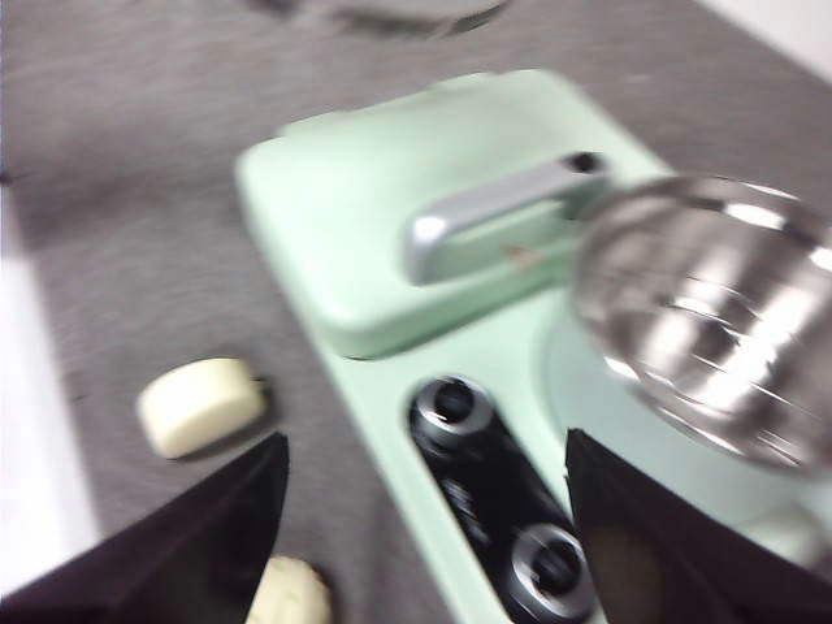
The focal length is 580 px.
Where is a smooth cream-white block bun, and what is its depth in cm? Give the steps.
Location: (203, 399)
Endpoints: (183, 367), (217, 440)
Span in the image = √((217 − 183)² + (440 − 367)²) = 81 px
True span ≈ 4.8 cm
Distance = focal length × true span ÷ span in the image = 580 × 4.8 ÷ 81 = 34.4 cm
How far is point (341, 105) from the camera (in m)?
0.55
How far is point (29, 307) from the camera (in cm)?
40.1
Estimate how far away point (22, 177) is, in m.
0.47
